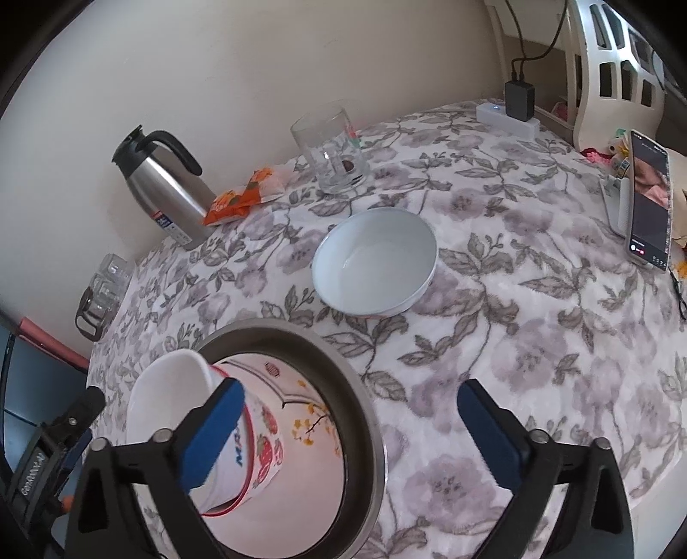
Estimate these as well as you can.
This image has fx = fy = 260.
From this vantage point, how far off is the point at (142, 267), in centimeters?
56.4 cm
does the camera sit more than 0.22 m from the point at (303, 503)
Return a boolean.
false
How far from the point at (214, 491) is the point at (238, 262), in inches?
12.9 in
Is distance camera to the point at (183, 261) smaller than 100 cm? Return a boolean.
true
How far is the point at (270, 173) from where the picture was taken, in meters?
0.402 m
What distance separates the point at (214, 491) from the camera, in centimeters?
9.6 cm
